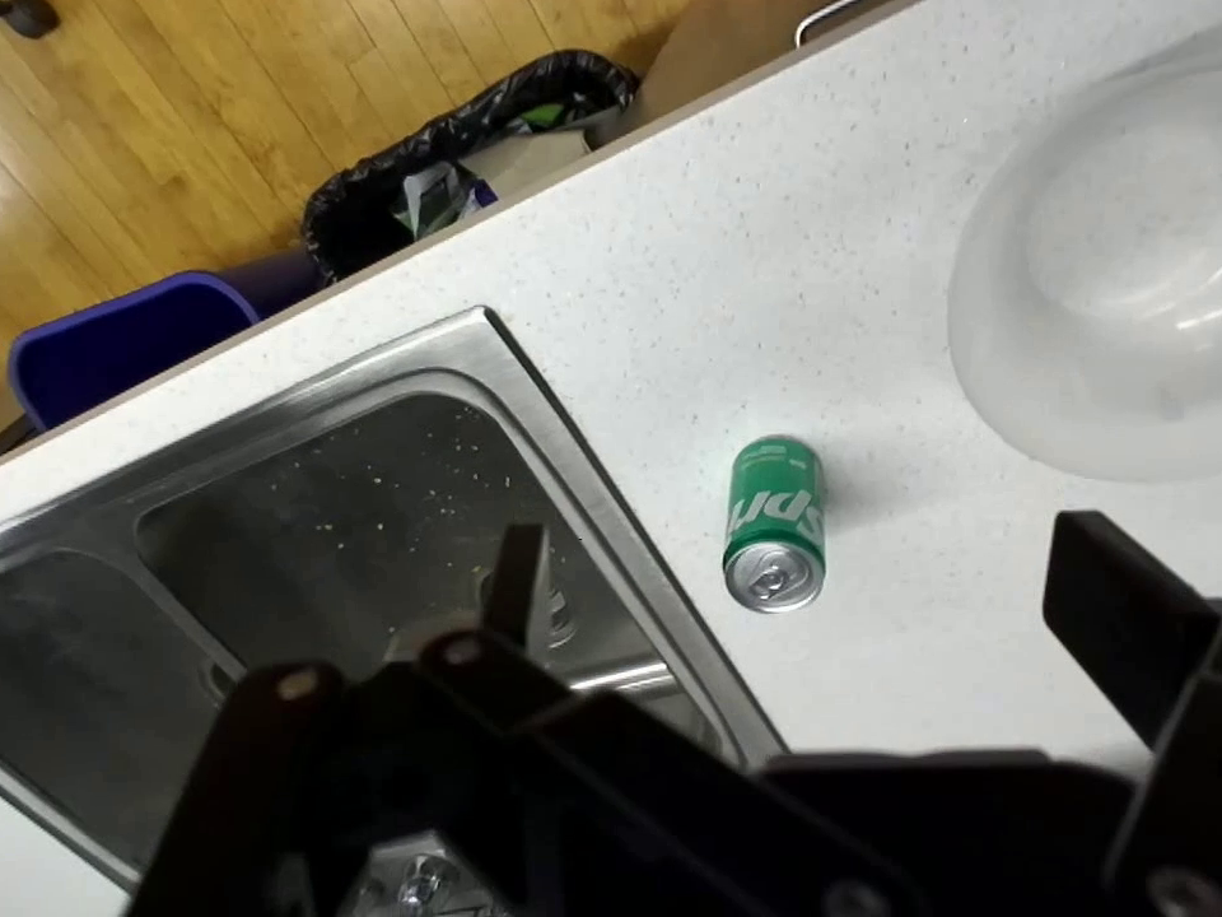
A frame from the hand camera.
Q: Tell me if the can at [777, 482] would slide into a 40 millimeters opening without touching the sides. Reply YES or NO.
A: NO
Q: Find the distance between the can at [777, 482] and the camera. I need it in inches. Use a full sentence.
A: Seen from the camera, the can at [777, 482] lies at a depth of 21.8 inches.
